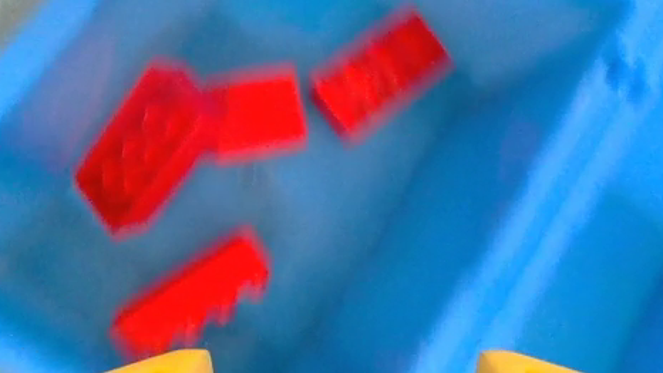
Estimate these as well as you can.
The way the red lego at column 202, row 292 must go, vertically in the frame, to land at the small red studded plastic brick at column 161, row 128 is up.
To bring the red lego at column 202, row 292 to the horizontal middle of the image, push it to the right.
